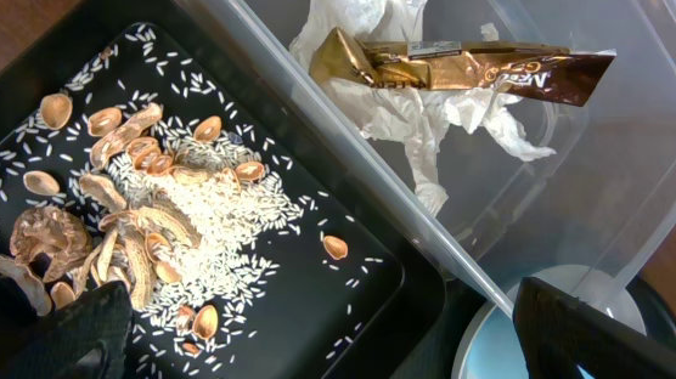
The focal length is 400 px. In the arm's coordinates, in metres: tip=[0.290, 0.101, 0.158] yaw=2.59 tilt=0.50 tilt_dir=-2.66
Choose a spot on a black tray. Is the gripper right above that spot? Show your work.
Black tray: pixel (299, 318)
Spot straight below the gripper: (255, 205)
Error right in the image ≈ 0.030 m
Error up in the image ≈ -0.080 m
Image right, in the arm's axes = (cos(yaw), sin(yaw)) = (cos(2.59), sin(2.59)) = (-0.852, 0.524)
Image up, in the arm's axes = (-sin(yaw), cos(yaw)) = (-0.524, -0.852)
Move = error right × image right + error up × image up = 0.030 × (-0.852, 0.524) + (-0.080) × (-0.524, -0.852) = (0.016, 0.084) m
Goal = tip + move = (0.290, 0.101) + (0.016, 0.084) = (0.306, 0.185) m
Distance to move = √(0.016² + 0.084²) = 0.086 m
Lined up (within 0.02 m)? 0.086 ≥ 0.02, so no
